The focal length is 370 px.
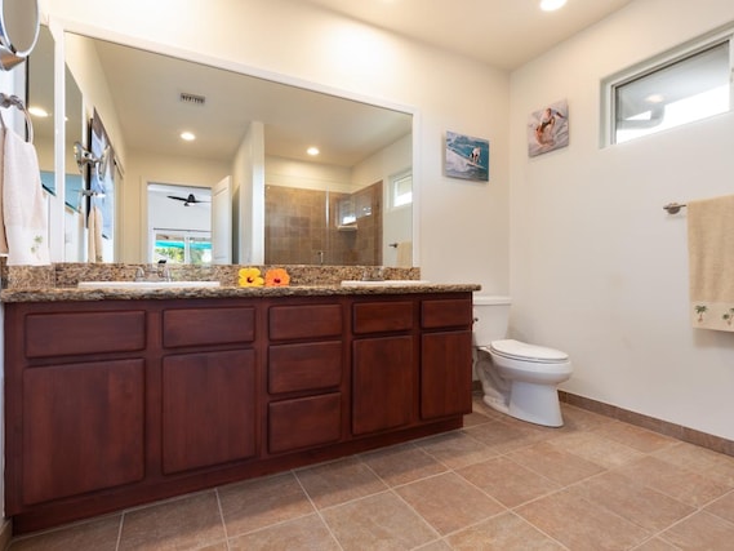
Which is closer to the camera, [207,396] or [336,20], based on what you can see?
[207,396]

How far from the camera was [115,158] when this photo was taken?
1.88 metres

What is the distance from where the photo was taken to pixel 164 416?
1.40m

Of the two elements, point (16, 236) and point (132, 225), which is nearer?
point (16, 236)

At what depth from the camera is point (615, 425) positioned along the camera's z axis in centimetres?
229

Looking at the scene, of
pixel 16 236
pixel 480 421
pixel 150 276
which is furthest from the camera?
pixel 480 421

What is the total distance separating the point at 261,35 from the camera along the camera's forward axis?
214 centimetres

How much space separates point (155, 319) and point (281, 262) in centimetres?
93

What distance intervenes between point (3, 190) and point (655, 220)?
2.96 metres

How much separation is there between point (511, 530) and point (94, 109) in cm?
255

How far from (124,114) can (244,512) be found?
6.42 ft

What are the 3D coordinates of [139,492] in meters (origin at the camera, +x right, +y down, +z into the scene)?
(-0.88, 0.84, 1.43)

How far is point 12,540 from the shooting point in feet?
4.11

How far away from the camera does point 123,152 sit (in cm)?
190

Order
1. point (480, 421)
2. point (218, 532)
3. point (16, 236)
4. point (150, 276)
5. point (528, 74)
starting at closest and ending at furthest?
point (16, 236), point (218, 532), point (150, 276), point (480, 421), point (528, 74)

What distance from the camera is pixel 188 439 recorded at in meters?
1.44

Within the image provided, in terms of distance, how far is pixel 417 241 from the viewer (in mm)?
2649

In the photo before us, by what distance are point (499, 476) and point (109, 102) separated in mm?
2605

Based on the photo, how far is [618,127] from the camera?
2.47 meters

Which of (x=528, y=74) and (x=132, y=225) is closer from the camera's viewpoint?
(x=132, y=225)

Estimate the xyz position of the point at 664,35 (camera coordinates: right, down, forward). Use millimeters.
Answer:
(1703, -1372, 2157)

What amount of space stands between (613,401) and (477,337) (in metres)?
0.90

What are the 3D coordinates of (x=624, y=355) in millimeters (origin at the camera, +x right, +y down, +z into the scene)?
(1606, 499, 2347)
